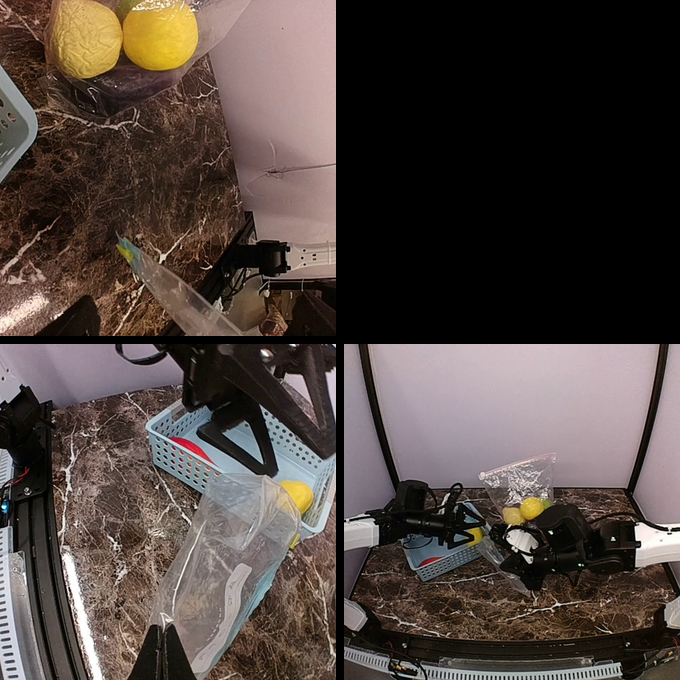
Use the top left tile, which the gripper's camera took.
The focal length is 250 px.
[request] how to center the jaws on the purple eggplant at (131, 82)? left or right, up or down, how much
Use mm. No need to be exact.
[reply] Left by 65 mm, up by 75 mm.
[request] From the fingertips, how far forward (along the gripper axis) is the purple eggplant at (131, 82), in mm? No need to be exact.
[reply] 198 mm.
